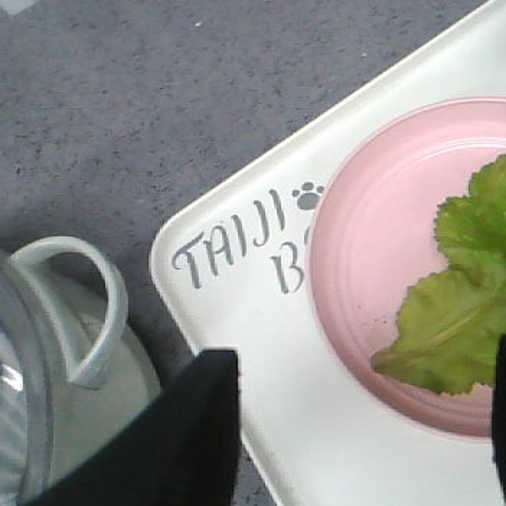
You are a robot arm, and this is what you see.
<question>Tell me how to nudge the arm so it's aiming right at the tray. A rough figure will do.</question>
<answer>Right by 2 cm, down by 20 cm.</answer>
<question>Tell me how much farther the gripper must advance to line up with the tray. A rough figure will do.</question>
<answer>19 cm.</answer>
